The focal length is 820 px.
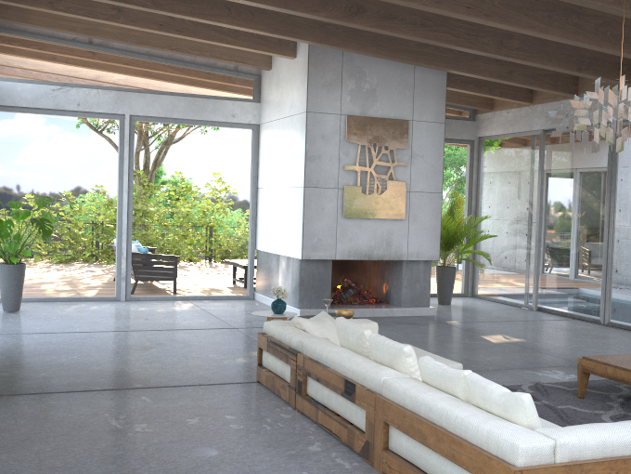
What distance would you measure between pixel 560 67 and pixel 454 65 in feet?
4.70

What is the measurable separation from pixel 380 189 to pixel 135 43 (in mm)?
3913

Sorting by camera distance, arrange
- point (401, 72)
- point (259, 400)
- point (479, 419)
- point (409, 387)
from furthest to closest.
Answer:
point (401, 72) → point (259, 400) → point (409, 387) → point (479, 419)

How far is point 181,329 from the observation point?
9.55 meters

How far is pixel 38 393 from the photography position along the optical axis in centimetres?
628

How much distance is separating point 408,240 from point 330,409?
608cm

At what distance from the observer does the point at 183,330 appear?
373 inches

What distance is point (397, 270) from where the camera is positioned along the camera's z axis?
11549 millimetres

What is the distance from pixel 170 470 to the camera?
4.55 metres

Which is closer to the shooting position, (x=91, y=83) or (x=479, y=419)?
(x=479, y=419)

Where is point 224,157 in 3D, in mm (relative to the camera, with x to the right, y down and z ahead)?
(-1375, -1197, 12501)

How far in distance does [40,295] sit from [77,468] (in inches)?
299

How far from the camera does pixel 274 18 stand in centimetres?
982

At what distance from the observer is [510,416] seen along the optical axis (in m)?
3.76

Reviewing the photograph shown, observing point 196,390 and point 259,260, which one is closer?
point 196,390

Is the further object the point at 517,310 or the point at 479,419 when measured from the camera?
the point at 517,310

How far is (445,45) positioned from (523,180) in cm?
402

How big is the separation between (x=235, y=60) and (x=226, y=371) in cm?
596

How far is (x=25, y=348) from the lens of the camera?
26.4 ft

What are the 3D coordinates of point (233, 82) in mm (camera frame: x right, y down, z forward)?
(-1234, -2330, 12491)

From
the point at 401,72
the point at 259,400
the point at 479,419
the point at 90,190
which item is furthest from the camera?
the point at 90,190

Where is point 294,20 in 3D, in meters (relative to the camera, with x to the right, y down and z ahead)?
(-0.25, -2.59, 9.91)

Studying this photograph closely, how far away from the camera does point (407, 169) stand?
11.2 meters
